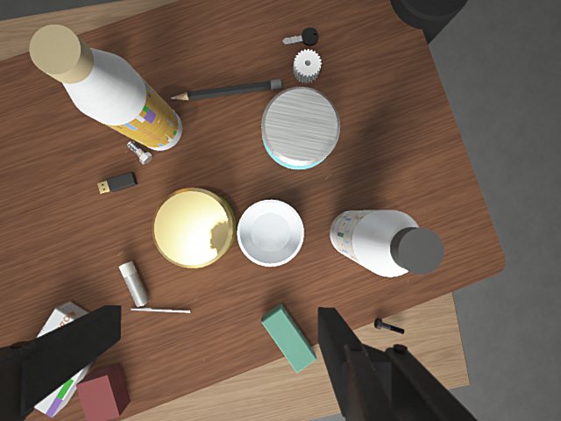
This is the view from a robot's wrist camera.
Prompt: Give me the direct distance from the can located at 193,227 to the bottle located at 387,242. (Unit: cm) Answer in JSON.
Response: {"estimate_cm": 19.2}

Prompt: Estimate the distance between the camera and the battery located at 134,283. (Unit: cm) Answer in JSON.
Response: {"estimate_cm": 31.9}

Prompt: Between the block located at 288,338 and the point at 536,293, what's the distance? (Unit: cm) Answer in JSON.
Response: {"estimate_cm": 118.3}

